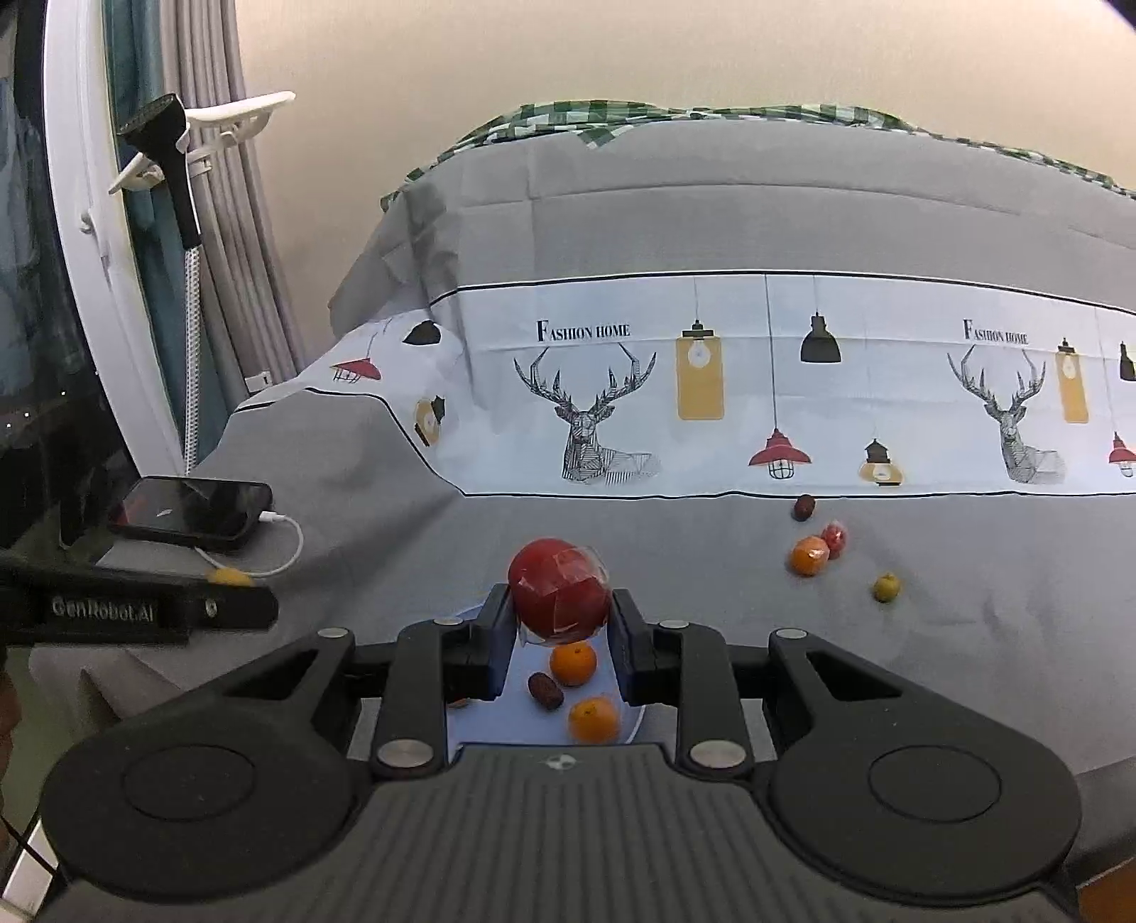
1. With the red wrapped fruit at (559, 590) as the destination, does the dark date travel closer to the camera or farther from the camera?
Closer
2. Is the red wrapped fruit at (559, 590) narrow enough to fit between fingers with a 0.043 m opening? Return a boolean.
True
